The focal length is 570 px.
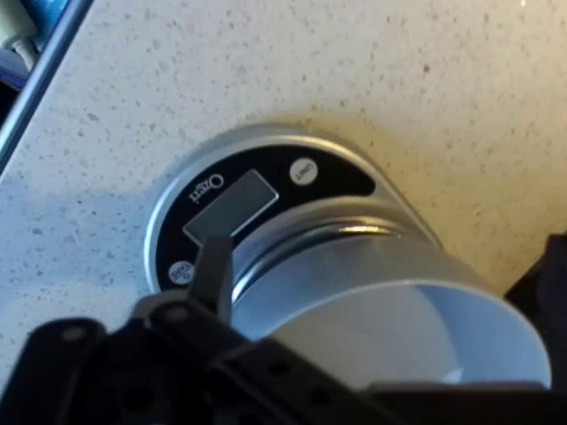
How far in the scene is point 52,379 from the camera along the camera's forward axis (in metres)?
0.096

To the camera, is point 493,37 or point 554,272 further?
point 493,37

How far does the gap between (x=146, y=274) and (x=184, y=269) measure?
35 millimetres

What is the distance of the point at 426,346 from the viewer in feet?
1.168

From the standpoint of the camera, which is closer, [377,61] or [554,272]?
[554,272]

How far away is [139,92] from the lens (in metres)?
0.298

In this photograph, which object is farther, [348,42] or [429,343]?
[429,343]

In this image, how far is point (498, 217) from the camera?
0.367 meters

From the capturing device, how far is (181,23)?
28.4 centimetres

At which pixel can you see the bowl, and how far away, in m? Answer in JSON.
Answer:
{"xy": [373, 330], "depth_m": 0.348}

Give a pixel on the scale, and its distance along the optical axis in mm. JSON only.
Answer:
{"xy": [272, 181], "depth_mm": 313}

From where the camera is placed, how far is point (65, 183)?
31.4cm

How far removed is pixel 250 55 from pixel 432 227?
0.159m

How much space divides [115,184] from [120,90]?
5.4 cm

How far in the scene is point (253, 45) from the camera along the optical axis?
294mm

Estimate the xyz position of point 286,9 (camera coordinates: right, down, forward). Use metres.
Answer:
(0.001, -0.103, 0.287)

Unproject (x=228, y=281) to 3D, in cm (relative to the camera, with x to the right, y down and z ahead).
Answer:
(-1.4, 1.7, 14.1)

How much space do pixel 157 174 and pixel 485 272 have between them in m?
0.224

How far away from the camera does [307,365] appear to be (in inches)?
3.66
